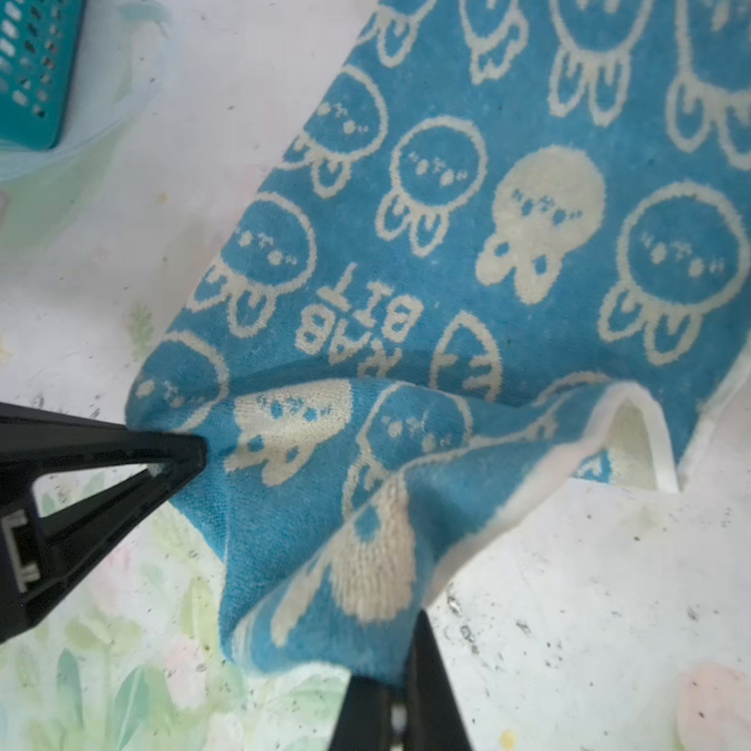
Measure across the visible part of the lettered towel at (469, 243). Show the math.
Real size ≈ 24.1 cm
Endpoints: (299, 134), (721, 405)
Size in the image = √((721 − 299)² + (405 − 134)²) = 502 px
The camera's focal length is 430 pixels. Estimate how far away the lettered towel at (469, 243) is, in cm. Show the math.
Depth = focal length × real size / size in the image = 430 × 24.1 / 502 = 20.6 cm
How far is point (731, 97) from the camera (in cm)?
17.5
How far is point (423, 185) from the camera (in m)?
0.22
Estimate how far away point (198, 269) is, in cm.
27.1
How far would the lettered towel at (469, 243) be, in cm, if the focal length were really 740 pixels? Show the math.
Depth = focal length × real size / size in the image = 740 × 24.1 / 502 = 35.5 cm
